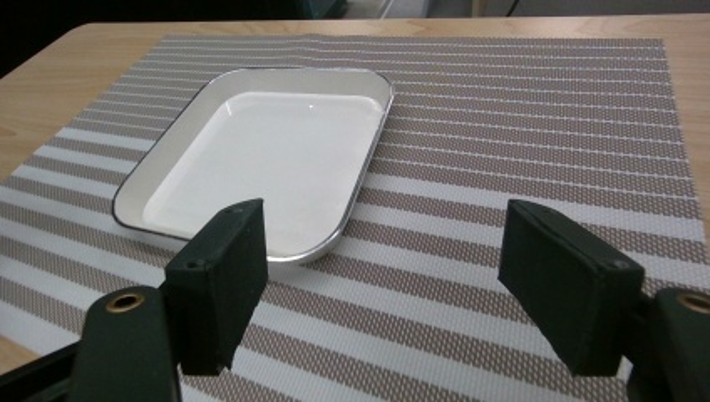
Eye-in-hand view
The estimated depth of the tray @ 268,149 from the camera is 24.9 cm.
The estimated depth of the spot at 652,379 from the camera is 6.1 cm.
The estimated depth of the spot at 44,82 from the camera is 38.5 cm.
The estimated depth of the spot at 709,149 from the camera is 18.3 cm.
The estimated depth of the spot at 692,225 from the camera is 16.2 cm.
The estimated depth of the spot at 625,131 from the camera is 20.0 cm.
